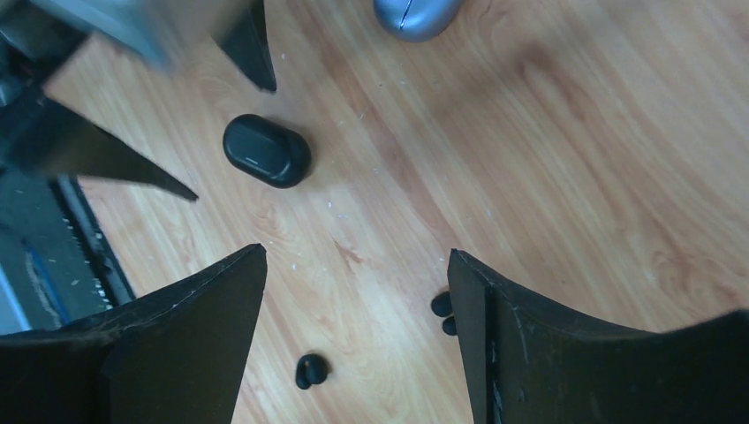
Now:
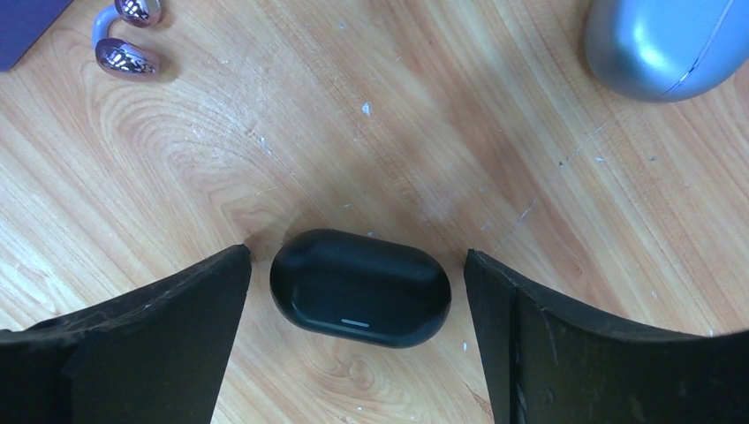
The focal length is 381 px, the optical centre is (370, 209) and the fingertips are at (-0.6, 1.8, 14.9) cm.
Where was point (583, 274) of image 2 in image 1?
[397, 159]
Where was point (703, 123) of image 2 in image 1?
[461, 56]
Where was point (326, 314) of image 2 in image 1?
[239, 153]
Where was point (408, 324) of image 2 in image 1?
[278, 164]
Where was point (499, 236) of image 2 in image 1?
[347, 130]
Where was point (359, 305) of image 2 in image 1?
[255, 151]
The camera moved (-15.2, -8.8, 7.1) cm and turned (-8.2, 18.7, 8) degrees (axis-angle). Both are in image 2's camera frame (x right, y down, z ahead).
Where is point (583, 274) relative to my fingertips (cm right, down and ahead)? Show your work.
In image 1: (397, 159)
Lens distortion: small
Corrected for the turn = (397, 159) rotated by (8.2, -18.7, -8) degrees = (258, 105)
Shift in x = 258 − 583 = -325 px
Pixels from centre = 258 − 370 = -112 px
Depth = (focal length × move right − pixels from centre × move ahead) ÷ shift = (381 × (-15.2) − (-112) × 7.1) ÷ (-325) = (-5791.2 − (-795.2)) ÷ (-325) = -4996 ÷ (-325) = 15.4 cm
Right of the camera = (x − centre x) × depth ÷ focal length = (583 − 370) × 15.4 ÷ 381 = 8.6 cm
Down from the camera = (y − centre y) × depth ÷ focal length = (274 − 209) × 15.4 ÷ 381 = 2.6 cm
From the fingertips = (right, down, depth) − fingertips = (8.6, 2.6, 15.4) − (-0.6, 1.8, 14.9) = (9.2, 0.8, 0.5) cm
Between the fingers? no
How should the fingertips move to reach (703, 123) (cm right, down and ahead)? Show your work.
In image 1: (461, 56)
Lens distortion: small
Corrected for the turn = (461, 56) rotated by (8.2, -18.7, -8) degrees = (310, -12)
Shift in x = 310 − 703 = -393 px
Pixels from centre = 310 − 370 = -60 px
Depth = (focal length × move right − pixels from centre × move ahead) ÷ shift = (381 × (-15.2) − (-60) × 7.1) ÷ (-393) = (-5791.2 − (-426)) ÷ (-393) = -5365.2 ÷ (-393) = 13.7 cm
Right of the camera ≈ 12.2 cm
Down from the camera ≈ -3.1 cm
From the fingertips = (right, down, depth) − fingertips = (12.2, -3.1, 13.7) − (-0.6, 1.8, 14.9) = (12.8, -4.9, -1.2) cm
Between the fingers? no
